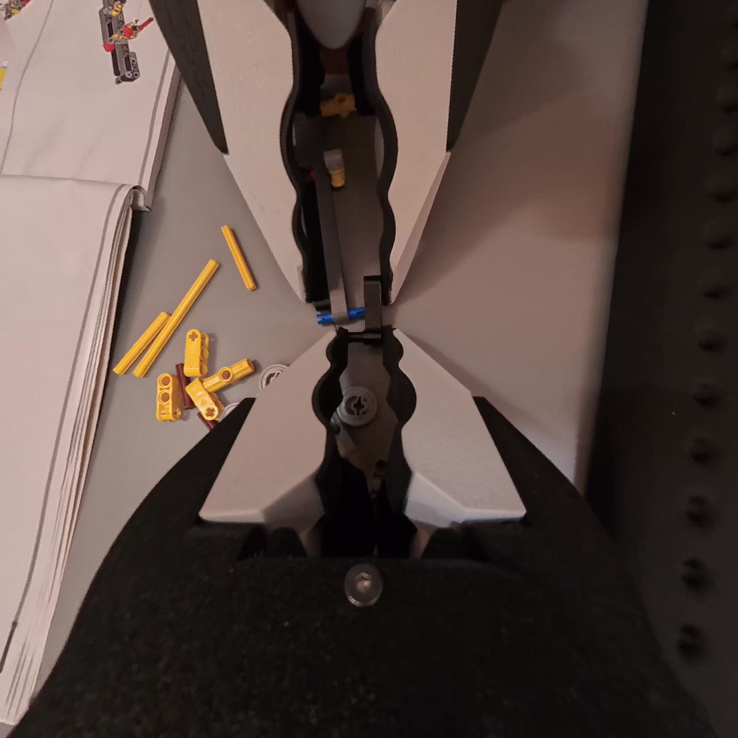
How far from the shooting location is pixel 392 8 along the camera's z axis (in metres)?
0.087

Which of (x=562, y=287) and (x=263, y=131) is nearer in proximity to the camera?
(x=263, y=131)

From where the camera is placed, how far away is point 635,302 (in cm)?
13.4

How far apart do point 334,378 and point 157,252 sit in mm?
141

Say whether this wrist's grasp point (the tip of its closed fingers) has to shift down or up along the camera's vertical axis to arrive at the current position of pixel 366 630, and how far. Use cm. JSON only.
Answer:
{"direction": "down", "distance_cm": 5.2}

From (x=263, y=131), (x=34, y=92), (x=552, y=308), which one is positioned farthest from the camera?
(x=34, y=92)

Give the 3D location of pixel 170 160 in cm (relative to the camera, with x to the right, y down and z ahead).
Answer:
(-11.6, -12.1, 18.0)

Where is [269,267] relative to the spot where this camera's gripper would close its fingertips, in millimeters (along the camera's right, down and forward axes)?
(-53, -39, 12)

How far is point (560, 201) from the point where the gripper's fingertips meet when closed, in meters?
0.119

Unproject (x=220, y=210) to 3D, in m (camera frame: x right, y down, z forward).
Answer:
(-0.083, -0.088, 0.172)

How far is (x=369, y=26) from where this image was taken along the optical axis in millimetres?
93

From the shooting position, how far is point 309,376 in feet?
0.342

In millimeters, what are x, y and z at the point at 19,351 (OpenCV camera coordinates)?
(-182, -9, 161)

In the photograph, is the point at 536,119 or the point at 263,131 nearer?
the point at 263,131

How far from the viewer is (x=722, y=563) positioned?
10.8 centimetres

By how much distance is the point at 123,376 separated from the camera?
0.162m

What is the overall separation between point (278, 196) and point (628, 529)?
0.180m

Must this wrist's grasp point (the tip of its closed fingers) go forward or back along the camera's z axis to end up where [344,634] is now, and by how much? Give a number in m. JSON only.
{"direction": "back", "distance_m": 0.108}

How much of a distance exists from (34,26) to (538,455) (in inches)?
14.71

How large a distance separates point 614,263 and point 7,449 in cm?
31.3

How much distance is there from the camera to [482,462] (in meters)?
0.075

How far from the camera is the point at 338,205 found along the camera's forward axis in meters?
0.166

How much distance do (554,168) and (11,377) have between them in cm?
29.9

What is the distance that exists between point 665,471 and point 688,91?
0.168 m

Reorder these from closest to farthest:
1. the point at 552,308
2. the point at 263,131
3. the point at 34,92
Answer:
the point at 263,131 → the point at 552,308 → the point at 34,92

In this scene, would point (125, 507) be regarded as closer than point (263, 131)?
No

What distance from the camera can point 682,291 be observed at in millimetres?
125
